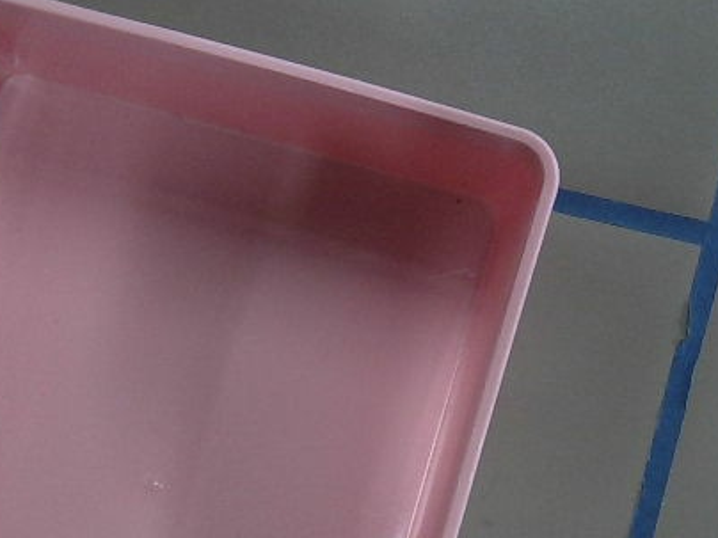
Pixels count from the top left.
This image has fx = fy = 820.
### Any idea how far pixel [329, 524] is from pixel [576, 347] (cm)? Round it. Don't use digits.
Thirteen centimetres.

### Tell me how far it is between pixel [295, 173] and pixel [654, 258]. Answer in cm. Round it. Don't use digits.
Sixteen centimetres.

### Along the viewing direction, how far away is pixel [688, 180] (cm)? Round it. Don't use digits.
Thirty-four centimetres.

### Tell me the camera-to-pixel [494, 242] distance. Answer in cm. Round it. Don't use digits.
Thirty-four centimetres.

